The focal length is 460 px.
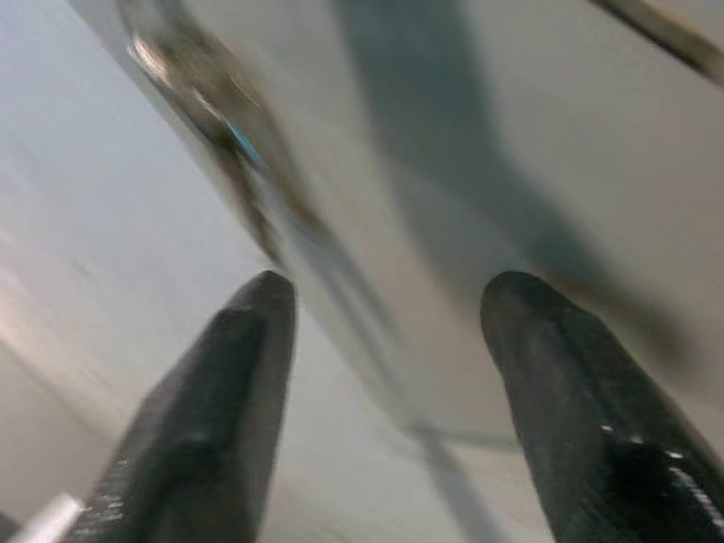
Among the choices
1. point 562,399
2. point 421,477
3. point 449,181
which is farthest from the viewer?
point 421,477

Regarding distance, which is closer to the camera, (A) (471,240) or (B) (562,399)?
(B) (562,399)

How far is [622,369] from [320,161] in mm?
73

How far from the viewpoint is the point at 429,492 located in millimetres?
190

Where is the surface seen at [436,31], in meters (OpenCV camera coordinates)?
(0.012, -0.039, 0.074)

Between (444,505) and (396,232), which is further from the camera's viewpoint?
(444,505)

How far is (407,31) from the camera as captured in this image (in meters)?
0.076

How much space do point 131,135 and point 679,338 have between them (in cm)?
15.5

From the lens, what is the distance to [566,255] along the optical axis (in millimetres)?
88

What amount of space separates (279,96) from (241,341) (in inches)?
2.22

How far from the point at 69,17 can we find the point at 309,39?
81mm

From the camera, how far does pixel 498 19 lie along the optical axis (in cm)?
6.9

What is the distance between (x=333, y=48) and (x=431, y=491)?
173mm

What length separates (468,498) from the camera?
6.81 inches

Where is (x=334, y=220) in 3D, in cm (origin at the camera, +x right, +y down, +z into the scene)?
(-0.7, -1.2, 11.7)

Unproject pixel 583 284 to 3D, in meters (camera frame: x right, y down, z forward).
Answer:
(0.043, 0.003, 0.090)

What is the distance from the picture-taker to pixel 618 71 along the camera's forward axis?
0.064 metres

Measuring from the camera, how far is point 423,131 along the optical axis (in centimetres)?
8.7

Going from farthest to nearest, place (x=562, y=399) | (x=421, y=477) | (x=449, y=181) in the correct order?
1. (x=421, y=477)
2. (x=449, y=181)
3. (x=562, y=399)

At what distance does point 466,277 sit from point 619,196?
0.122 ft

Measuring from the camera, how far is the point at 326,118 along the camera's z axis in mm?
97

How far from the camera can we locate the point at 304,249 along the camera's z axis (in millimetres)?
132

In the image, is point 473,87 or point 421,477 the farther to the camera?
point 421,477
